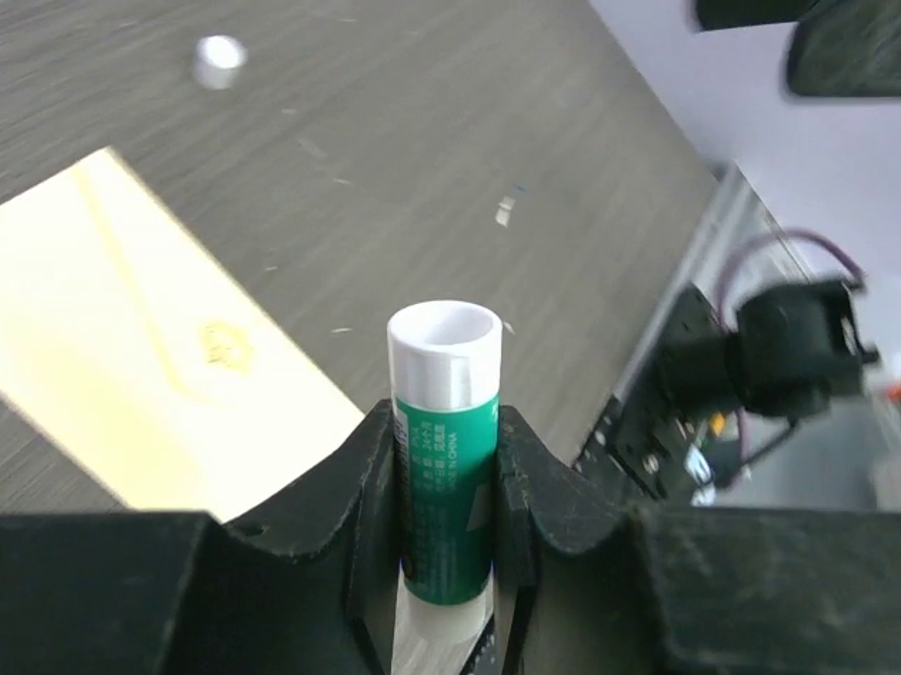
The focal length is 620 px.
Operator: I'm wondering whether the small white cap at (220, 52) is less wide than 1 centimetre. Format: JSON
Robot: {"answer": false}
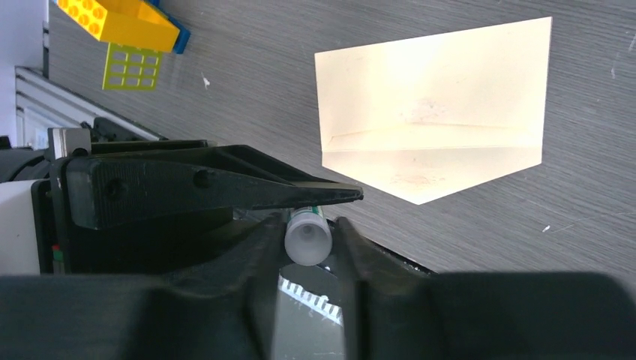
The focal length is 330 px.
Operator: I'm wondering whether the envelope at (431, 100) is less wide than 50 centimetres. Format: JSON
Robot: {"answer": true}
